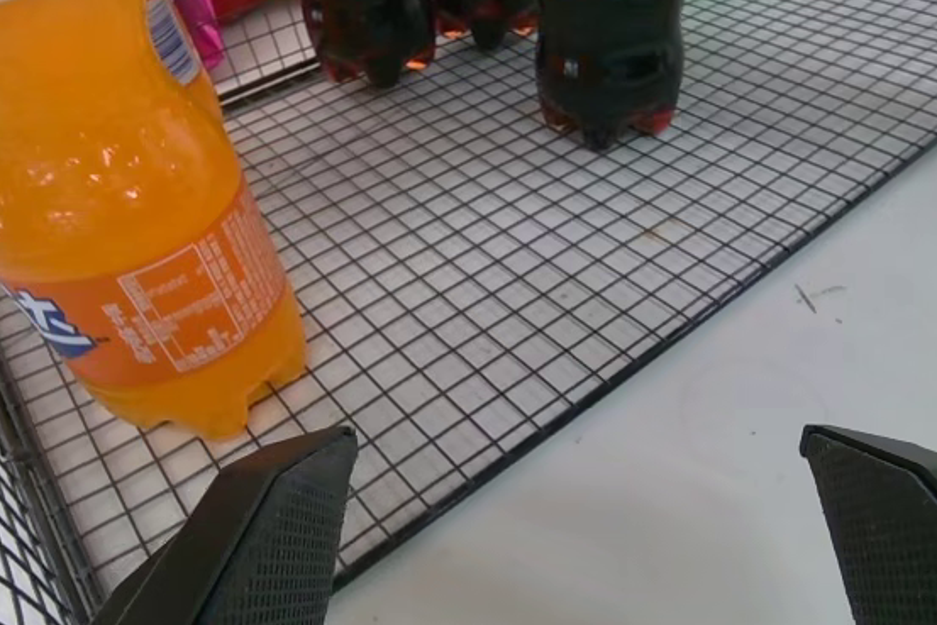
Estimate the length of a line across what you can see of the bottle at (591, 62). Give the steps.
Actual span ≈ 5.7 cm
Endpoints: (537, 62), (681, 62)
Apparent span = 681 - 537 = 144 px
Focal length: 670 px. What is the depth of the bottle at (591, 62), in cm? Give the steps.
Depth = focal length · actual span / apparent span = 670 · 5.7 / 144 = 26.5 cm
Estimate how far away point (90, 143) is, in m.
0.139
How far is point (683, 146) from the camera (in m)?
0.282
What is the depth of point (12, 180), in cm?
13.9
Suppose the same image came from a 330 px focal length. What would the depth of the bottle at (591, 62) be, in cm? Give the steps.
Depth = focal length · actual span / apparent span = 330 · 5.7 / 144 = 13.1 cm
